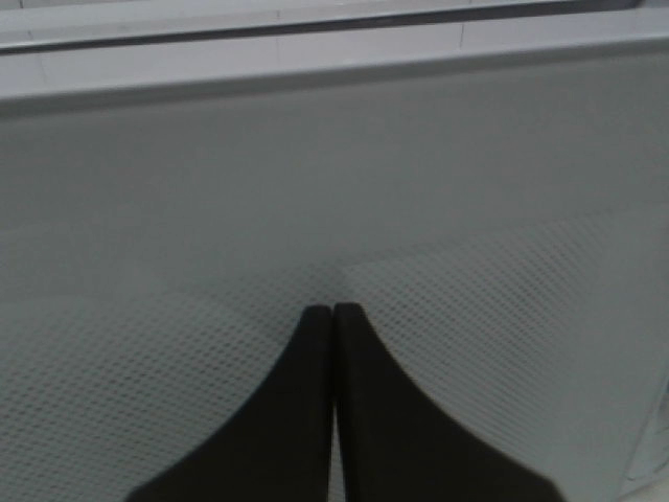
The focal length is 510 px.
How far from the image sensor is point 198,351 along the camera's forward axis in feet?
0.42

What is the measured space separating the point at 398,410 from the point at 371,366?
1.4 centimetres

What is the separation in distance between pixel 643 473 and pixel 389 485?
0.894ft

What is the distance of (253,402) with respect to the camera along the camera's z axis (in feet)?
0.26

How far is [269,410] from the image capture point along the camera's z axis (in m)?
0.08

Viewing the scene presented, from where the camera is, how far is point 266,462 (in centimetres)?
6.3

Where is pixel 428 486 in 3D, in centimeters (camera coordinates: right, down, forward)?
(1.0, 2.8, 5.6)

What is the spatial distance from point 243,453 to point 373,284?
0.08 meters

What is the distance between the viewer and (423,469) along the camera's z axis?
0.06 m

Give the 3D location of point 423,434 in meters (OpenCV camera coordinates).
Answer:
(0.012, 0.028, 0.069)

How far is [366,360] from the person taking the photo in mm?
92

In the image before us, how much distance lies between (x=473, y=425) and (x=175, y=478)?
5.50 inches

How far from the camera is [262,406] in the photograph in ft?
0.26

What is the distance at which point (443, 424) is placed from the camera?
0.07 metres

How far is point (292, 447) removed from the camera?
6.7cm

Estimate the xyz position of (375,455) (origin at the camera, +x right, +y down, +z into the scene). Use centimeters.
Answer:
(0.5, 2.8, 6.4)

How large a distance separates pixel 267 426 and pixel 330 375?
28 millimetres
